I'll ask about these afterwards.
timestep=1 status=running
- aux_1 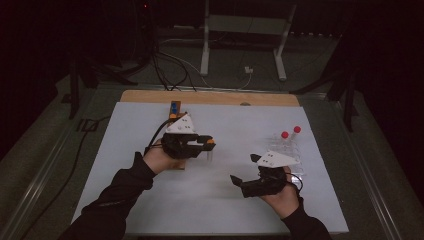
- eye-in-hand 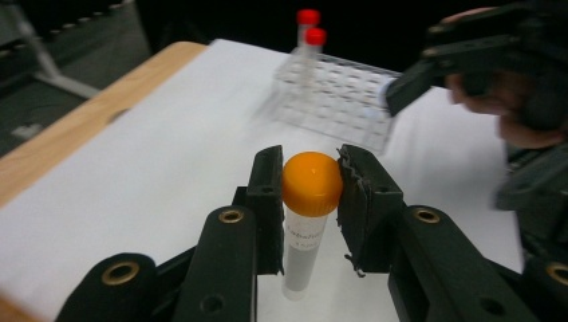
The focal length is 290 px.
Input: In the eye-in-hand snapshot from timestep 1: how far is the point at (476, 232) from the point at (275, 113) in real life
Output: 0.28 m
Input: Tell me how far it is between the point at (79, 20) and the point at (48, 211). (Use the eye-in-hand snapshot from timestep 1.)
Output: 2.28 m
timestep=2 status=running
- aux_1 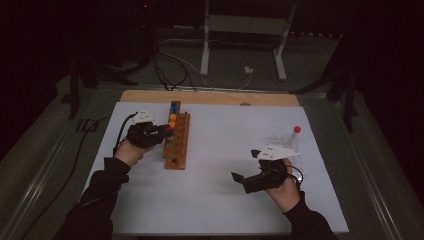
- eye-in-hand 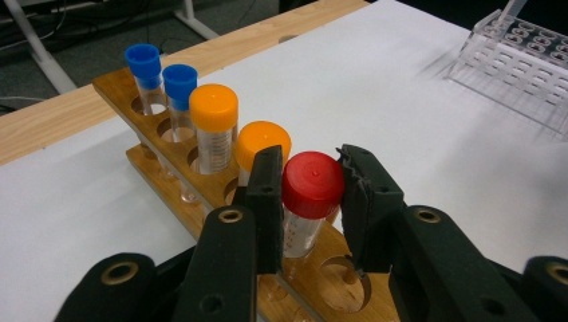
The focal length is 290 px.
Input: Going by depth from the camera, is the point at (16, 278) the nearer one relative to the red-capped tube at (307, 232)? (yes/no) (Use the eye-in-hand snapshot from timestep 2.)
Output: no
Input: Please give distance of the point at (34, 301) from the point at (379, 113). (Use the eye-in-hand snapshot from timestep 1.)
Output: 0.39 m
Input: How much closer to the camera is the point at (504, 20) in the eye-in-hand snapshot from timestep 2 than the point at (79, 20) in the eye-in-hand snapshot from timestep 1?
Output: 1.63 m
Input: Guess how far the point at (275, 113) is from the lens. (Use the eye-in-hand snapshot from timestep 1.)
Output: 0.42 m
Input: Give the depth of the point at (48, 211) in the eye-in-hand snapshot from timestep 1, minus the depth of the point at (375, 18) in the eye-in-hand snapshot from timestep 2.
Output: -0.20 m
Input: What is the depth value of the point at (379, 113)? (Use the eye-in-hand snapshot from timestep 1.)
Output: 0.37 m
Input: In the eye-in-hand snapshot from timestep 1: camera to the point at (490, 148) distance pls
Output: 0.38 m
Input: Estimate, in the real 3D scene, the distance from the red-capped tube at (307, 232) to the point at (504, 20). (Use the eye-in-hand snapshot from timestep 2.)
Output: 0.42 m
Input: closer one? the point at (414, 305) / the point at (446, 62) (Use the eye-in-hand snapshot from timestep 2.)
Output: the point at (414, 305)
